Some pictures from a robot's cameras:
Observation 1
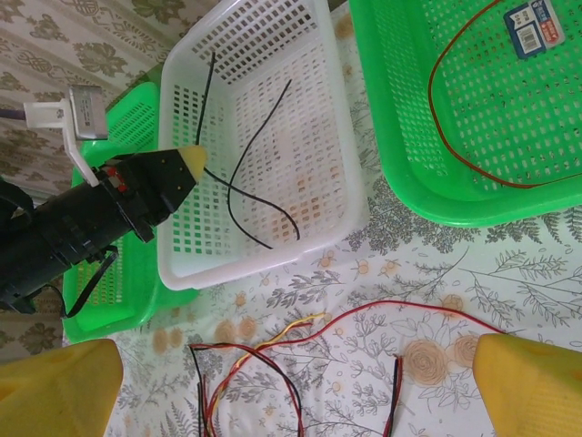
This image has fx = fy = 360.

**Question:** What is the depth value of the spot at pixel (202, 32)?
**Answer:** Approximately 47.4 centimeters.

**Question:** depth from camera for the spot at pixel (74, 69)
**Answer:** Approximately 53.8 centimeters.

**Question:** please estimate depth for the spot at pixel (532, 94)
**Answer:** Approximately 30.6 centimeters.

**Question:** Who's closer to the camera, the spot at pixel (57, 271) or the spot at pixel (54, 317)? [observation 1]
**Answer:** The spot at pixel (57, 271).

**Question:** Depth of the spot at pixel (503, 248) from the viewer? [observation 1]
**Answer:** Approximately 29.8 centimeters.

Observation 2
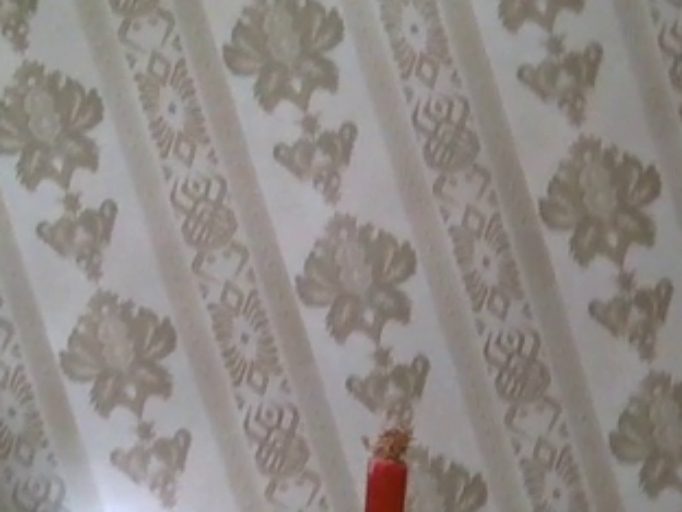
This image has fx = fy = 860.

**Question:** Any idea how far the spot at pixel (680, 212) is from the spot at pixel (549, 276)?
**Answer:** Approximately 8.0 centimeters.

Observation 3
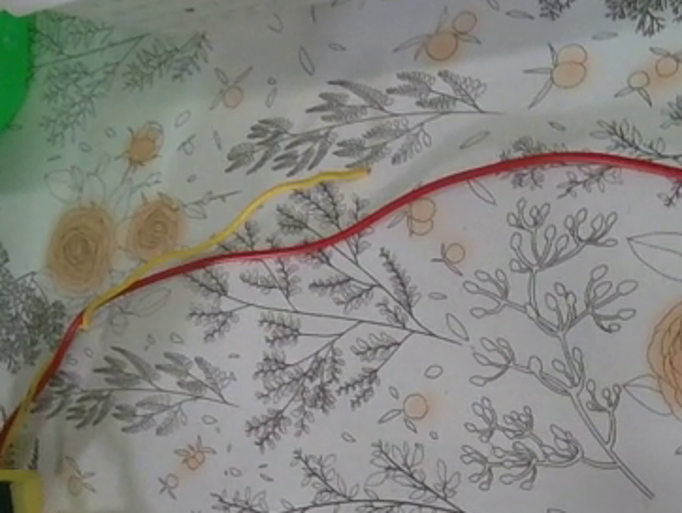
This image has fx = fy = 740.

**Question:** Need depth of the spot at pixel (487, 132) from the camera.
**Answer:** Approximately 26.0 centimeters.

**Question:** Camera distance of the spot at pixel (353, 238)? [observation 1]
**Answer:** Approximately 38.6 centimeters.

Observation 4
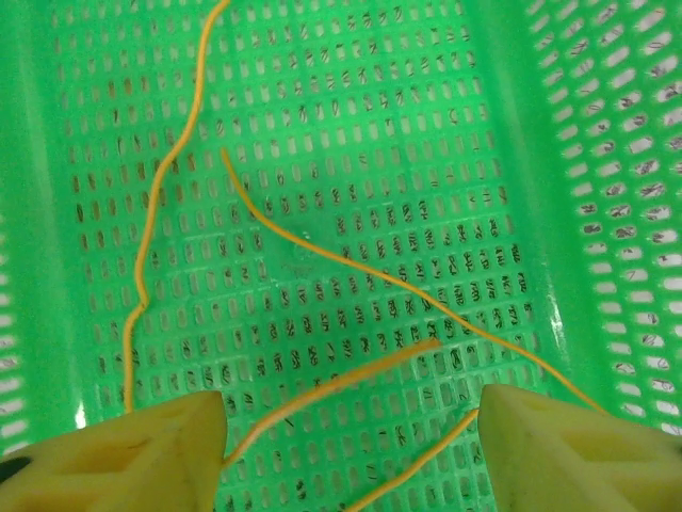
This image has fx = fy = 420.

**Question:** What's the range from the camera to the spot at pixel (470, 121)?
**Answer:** Approximately 16.7 centimeters.

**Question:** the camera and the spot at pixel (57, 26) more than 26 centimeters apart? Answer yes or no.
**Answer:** No.

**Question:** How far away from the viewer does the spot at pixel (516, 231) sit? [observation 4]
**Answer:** Approximately 16.3 centimeters.

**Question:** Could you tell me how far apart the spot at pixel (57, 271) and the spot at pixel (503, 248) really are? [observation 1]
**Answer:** Approximately 36.3 centimeters.

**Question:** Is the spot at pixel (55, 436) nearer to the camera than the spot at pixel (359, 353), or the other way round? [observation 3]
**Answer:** The spot at pixel (359, 353).

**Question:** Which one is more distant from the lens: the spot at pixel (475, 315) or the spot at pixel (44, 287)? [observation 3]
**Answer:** The spot at pixel (44, 287).

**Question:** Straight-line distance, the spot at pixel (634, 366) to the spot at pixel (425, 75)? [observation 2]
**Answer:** Approximately 19.8 centimeters.

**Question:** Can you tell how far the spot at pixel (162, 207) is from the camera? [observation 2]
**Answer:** Approximately 48.7 centimeters.

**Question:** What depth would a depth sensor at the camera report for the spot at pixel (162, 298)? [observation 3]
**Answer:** Approximately 30.8 centimeters.

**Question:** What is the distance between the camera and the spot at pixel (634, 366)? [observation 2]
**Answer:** Approximately 46.6 centimeters.

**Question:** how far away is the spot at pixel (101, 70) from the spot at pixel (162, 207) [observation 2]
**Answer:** Approximately 8.3 centimeters.

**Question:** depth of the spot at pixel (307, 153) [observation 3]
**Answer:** Approximately 29.0 centimeters.

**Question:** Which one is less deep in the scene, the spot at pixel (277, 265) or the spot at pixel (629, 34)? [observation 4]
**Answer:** The spot at pixel (629, 34).

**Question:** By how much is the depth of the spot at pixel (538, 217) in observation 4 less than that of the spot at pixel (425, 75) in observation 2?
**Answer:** 32.4 centimeters.

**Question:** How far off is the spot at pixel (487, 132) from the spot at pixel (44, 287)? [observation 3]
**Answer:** Approximately 21.0 centimeters.

